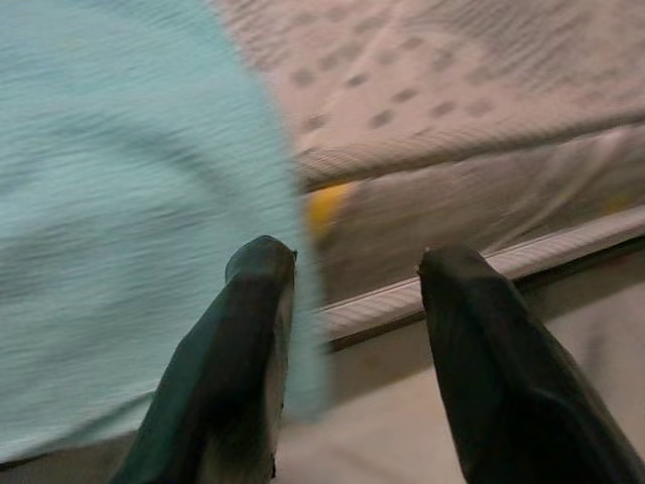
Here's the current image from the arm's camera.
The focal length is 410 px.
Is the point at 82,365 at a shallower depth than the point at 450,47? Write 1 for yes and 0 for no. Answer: 1
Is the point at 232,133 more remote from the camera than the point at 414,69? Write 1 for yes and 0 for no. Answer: 0
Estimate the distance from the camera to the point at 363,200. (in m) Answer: 0.136
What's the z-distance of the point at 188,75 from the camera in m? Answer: 0.126
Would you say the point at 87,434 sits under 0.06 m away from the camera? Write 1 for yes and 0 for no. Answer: 0
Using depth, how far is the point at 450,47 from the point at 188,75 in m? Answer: 0.118
